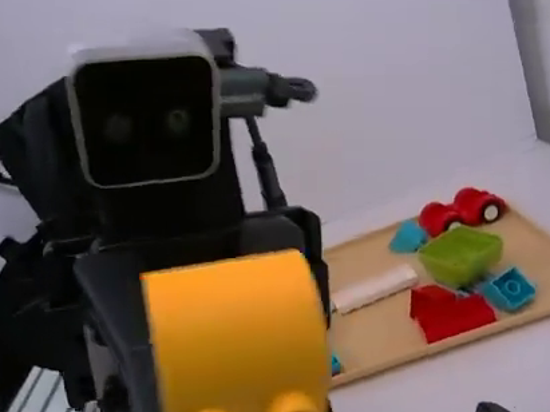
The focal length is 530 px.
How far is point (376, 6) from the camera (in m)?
0.740
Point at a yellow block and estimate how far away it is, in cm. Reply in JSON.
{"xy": [237, 324], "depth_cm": 9.3}
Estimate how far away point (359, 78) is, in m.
0.777
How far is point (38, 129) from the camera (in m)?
0.233
